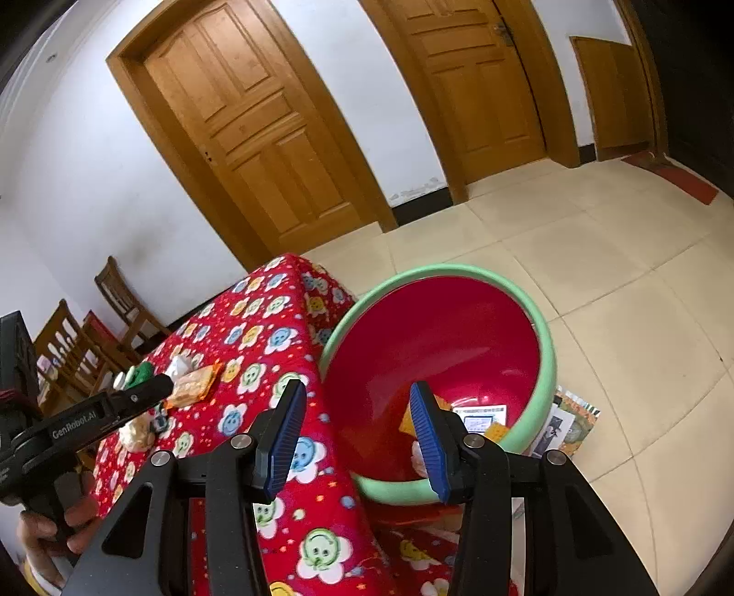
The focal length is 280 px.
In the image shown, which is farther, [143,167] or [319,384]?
[143,167]

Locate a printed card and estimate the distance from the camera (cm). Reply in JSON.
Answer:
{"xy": [482, 416], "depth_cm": 38.6}

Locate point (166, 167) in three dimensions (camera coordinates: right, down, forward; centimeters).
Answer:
(-112.7, -84.9, 119.7)

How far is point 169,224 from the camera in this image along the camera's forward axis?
4.746 ft

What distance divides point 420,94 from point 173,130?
141.1 cm

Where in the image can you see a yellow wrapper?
(406, 420)

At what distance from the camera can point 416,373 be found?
406 mm

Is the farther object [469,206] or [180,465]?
[469,206]

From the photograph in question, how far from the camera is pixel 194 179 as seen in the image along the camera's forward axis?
1.303 meters

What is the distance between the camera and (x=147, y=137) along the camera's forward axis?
104.5cm

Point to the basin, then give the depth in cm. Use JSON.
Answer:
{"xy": [549, 366], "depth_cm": 17.0}

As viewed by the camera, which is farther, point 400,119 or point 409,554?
point 400,119

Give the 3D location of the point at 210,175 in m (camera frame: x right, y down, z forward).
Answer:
(-0.929, -0.854, 1.434)

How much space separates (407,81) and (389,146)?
1.221 ft

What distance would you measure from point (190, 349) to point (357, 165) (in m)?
1.259

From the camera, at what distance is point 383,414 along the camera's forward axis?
387mm

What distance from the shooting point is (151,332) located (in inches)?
78.18

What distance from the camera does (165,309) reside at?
6.204ft

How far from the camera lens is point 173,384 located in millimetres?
178

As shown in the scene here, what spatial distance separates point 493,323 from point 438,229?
1.202 m
